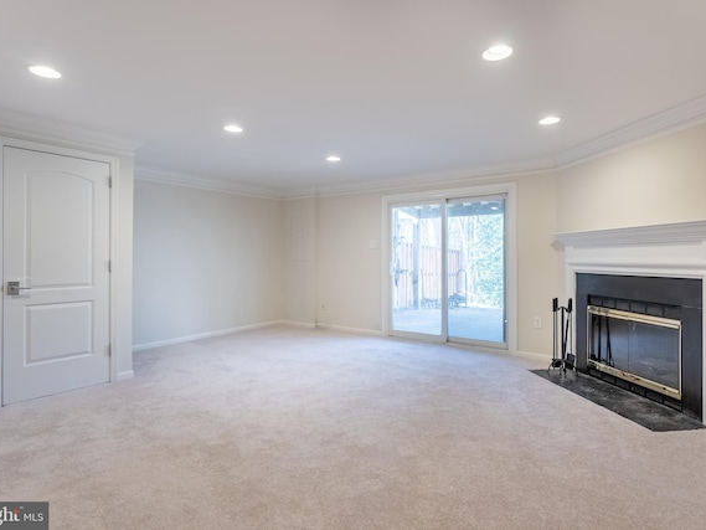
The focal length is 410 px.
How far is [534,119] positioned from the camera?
3382mm

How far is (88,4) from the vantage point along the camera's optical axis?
1884 millimetres

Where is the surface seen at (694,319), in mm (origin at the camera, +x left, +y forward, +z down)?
(-2491, 2984, 399)

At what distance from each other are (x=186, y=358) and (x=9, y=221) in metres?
2.21

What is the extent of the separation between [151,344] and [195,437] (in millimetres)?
3065

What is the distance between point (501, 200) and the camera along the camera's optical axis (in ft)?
16.8

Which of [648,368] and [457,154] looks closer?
[648,368]

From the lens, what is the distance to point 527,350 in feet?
15.9

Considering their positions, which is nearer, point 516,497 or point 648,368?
point 516,497

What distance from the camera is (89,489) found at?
2126 millimetres

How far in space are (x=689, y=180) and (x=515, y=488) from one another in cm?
265

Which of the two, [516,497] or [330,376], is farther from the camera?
[330,376]

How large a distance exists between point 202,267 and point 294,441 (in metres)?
3.93

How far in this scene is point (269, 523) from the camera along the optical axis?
1.85 m

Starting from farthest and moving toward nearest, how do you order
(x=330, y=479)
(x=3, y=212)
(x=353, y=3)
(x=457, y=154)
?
(x=457, y=154) → (x=3, y=212) → (x=330, y=479) → (x=353, y=3)

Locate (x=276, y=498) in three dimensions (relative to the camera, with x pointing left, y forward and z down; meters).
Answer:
(0.38, 2.04, 1.14)

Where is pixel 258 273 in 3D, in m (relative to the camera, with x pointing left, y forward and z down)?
(1.54, 6.79, 0.14)

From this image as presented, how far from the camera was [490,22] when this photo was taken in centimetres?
199

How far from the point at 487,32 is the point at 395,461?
2.36 metres

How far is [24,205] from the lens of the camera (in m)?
3.45

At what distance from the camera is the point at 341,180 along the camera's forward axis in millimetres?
6086

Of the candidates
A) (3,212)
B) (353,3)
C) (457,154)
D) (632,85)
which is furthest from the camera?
(457,154)

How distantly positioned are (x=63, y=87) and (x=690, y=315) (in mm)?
4701
